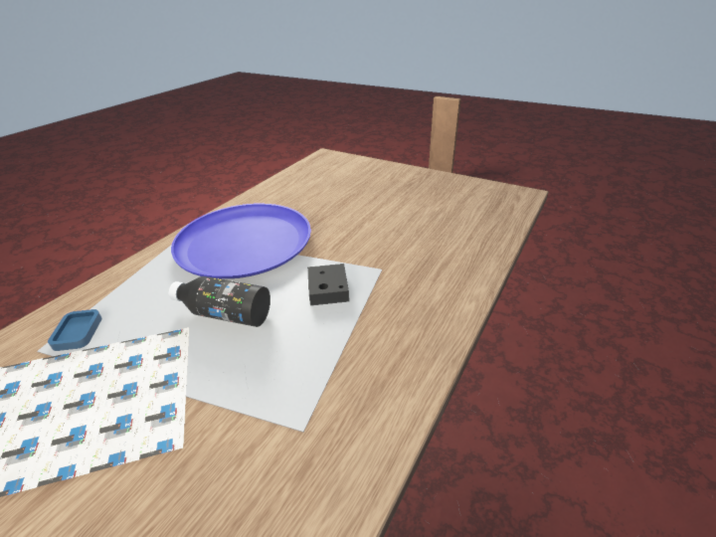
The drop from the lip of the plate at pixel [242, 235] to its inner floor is 1.8 centimetres.
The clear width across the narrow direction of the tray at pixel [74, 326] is 4.1 centimetres.
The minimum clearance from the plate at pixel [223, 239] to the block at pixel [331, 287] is 4.6 centimetres.
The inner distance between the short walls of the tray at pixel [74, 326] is 6.1 centimetres.
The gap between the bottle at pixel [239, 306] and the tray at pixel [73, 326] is 11.6 centimetres.
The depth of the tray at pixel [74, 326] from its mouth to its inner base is 0.8 centimetres.
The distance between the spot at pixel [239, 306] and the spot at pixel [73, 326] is 27.7 centimetres.
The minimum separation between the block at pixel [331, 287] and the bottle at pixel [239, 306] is 6.1 centimetres.
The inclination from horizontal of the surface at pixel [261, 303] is 90°.
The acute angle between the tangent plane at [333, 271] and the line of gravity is 90°.
